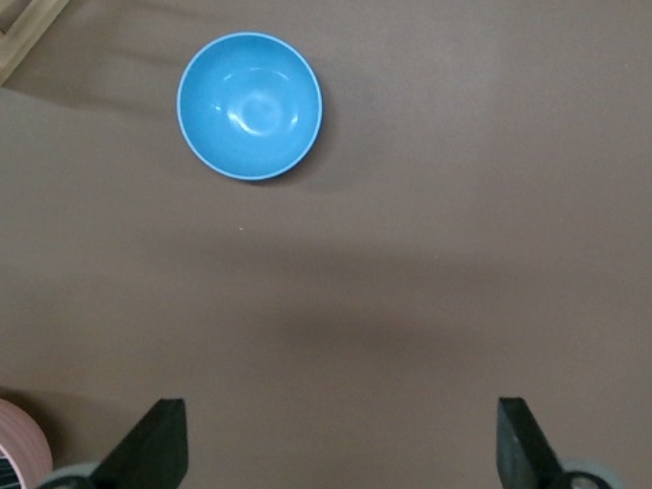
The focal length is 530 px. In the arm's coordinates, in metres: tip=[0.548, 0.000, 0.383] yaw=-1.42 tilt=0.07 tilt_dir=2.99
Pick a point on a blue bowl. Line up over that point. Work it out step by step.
Blue bowl: at (250, 105)
Spot straight below the gripper: (374, 213)
Gap right in the image ≈ -0.121 m
Gap up in the image ≈ 0.111 m
Image right, in the arm's axes = (cos(yaw), sin(yaw)) = (cos(-1.42), sin(-1.42)) = (0.150, -0.989)
Image up, in the arm's axes = (-sin(yaw), cos(yaw)) = (0.989, 0.150)
Move = gap right · image right + gap up · image up = -0.121 · (0.150, -0.989) + 0.111 · (0.989, 0.150) = (0.092, 0.136) m
Target = tip + move = (0.548, 0.000) + (0.092, 0.136) = (0.640, 0.136) m
Length of the move = √(0.092² + 0.136²) = 0.164 m
Lined up before the move (within 0.02 m)? 0.164 ≥ 0.02, so no
